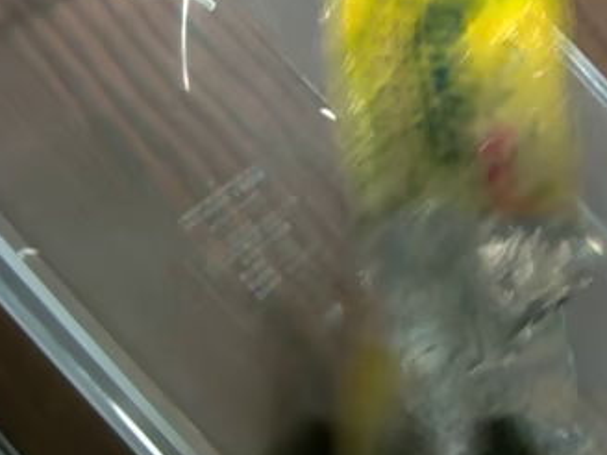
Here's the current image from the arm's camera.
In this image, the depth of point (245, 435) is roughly 195 millimeters.
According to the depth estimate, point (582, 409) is 217 millimeters from the camera.
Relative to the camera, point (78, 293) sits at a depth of 200 millimeters.
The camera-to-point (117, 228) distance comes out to 208 millimeters.
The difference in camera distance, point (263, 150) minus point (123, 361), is 30 millimeters.
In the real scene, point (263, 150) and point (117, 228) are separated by 57 millimeters, point to point.
